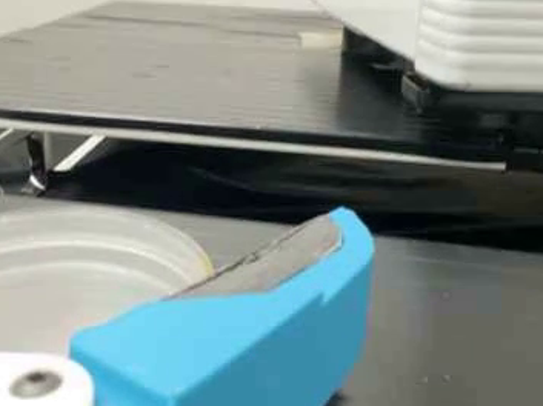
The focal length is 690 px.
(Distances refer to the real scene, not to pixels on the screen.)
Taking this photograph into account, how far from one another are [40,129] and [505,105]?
24.9 centimetres

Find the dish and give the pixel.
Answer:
(25, 272)

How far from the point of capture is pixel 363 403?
174 mm

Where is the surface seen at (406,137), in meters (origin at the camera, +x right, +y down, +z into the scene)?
(0.075, -0.036, 0.385)

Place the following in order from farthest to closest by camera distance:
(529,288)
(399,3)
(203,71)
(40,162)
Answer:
(40,162)
(203,71)
(399,3)
(529,288)

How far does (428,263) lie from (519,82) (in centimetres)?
11.0

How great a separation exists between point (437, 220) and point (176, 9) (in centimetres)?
41.7

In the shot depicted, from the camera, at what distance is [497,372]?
7.39 inches

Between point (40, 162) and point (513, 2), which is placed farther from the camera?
point (40, 162)

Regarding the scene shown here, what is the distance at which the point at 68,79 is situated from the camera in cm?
47.2

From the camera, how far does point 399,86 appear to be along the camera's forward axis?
502 mm

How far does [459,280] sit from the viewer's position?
231 millimetres

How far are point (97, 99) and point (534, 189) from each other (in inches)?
21.94

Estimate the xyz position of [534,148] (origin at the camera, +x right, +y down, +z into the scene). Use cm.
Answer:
(14.0, -2.9, 37.4)

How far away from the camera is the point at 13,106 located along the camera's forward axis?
399 millimetres

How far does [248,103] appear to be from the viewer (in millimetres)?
429

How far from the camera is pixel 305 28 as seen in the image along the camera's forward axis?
743mm

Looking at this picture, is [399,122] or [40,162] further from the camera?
[40,162]
